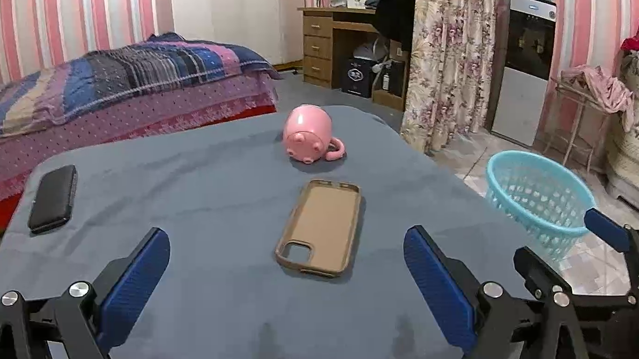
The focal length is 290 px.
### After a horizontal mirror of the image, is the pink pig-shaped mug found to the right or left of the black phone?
left

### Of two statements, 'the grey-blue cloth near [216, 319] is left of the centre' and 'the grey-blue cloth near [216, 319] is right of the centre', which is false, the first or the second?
the second

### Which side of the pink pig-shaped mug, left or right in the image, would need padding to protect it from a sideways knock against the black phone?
left

